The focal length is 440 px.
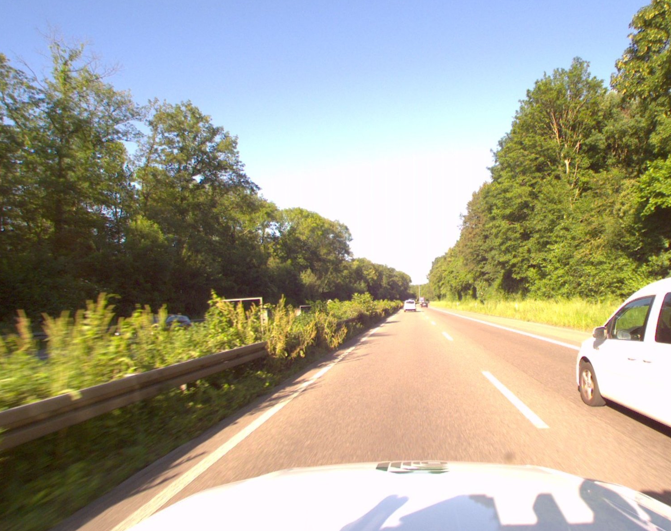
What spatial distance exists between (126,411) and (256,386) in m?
2.85

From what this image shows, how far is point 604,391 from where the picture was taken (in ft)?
17.0

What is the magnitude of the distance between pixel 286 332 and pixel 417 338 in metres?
9.86

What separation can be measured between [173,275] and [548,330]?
105 ft

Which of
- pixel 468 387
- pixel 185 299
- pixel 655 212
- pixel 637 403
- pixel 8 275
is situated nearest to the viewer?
pixel 637 403

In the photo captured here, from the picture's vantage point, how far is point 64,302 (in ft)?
89.9

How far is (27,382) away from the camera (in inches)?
197

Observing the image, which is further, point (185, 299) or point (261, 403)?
point (185, 299)

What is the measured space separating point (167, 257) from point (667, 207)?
32.9m

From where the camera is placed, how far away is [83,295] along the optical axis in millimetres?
28683

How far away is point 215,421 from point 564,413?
15.1 feet

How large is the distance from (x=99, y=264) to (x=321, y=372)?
27.8 meters

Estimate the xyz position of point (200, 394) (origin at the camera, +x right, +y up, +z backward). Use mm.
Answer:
(-2016, -1981, -7033)

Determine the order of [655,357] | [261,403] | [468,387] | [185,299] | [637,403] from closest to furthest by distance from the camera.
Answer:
[655,357]
[637,403]
[261,403]
[468,387]
[185,299]

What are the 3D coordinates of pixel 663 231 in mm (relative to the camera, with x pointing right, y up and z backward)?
(15142, 1592, -18138)

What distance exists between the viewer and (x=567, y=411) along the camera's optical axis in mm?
5500

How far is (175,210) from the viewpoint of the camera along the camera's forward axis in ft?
164

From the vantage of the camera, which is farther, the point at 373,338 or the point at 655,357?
the point at 373,338

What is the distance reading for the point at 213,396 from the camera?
6354 millimetres

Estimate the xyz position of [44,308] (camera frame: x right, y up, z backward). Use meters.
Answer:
(-15.39, -2.41, -26.39)

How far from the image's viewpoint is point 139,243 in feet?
111

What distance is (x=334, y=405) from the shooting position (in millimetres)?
6586
